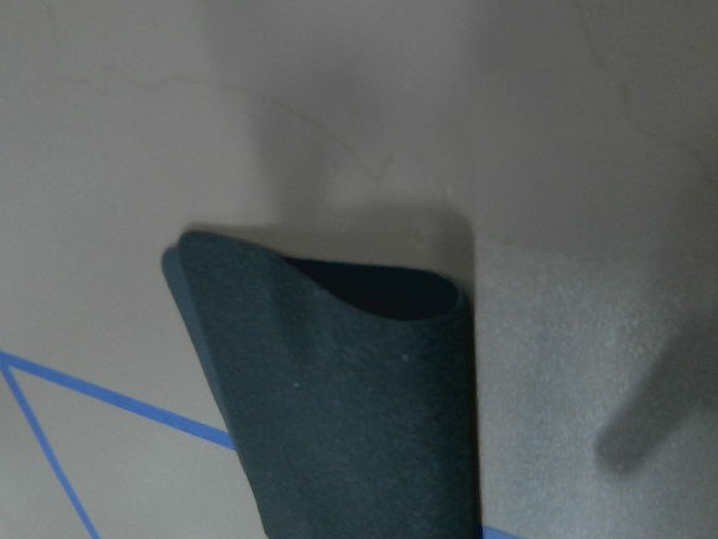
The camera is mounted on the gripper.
Operator: What's the range from the camera to the point at (216,483)?
Options: 16.4 cm | 38.3 cm | 10.7 cm | 25.1 cm
Robot: 25.1 cm
Operator: Please tell me the depth of the point at (199,491) as seen from the camera.
Options: 16.6 cm | 40.9 cm | 26.1 cm | 64.3 cm
Robot: 26.1 cm
Operator: Tell me the distance between the camera and the point at (318,364).
Options: 21.9 cm | 15.4 cm
Robot: 15.4 cm
Operator: Compute the depth of the point at (201,52) in camera coordinates.
Options: 13.3 cm | 7.7 cm
Robot: 13.3 cm
Operator: What's the camera depth reading for the point at (448,444)?
Options: 24.7 cm | 6.2 cm | 9.9 cm | 15.6 cm
Robot: 15.6 cm
Operator: Depth reading at the point at (705,50)?
Options: 31.3 cm | 17.1 cm | 57.5 cm | 9.3 cm
Robot: 9.3 cm
Operator: What is the depth value of the point at (194,419)?
Options: 22.9 cm | 13.9 cm
Robot: 22.9 cm
